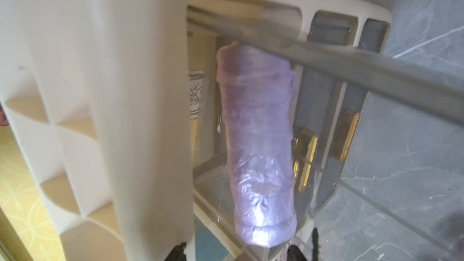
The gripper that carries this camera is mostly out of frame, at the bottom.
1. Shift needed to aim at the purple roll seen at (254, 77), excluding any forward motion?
0.010 metres right and 0.068 metres up, roughly.
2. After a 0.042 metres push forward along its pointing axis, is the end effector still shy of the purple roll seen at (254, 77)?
No
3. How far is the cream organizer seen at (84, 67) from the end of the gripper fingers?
It measures 0.088 metres.
